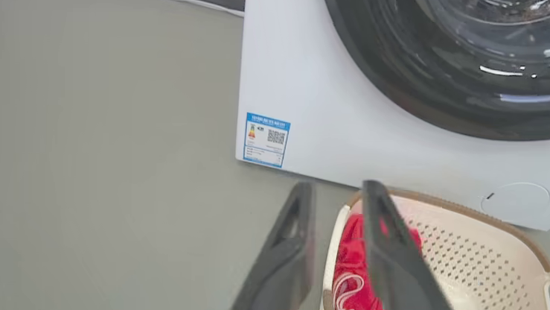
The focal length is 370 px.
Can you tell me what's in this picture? A dark two-fingered gripper is held over a grey floor near a pale perforated basket with red fabric inside, next to a white front-loading washing machine with a dark round door and a blue-and-white label.
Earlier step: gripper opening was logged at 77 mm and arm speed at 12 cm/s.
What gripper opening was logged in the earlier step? The gripper opening was logged at 77 mm.
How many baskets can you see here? There is one basket.
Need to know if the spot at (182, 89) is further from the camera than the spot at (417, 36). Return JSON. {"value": true}
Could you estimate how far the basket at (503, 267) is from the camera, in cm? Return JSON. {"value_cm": 47.4}
